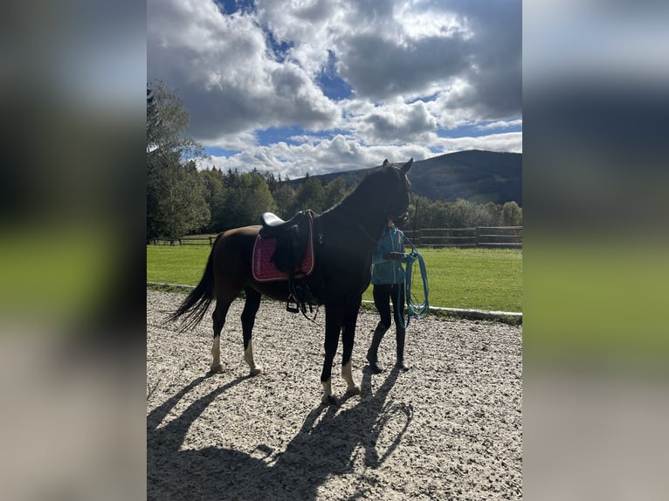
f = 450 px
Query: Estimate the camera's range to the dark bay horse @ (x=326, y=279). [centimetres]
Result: I'd estimate 367.2 cm.
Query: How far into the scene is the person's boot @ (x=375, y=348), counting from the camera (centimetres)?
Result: 433.1 cm, roughly.
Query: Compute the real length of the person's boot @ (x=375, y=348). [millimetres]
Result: Approximately 483 mm.
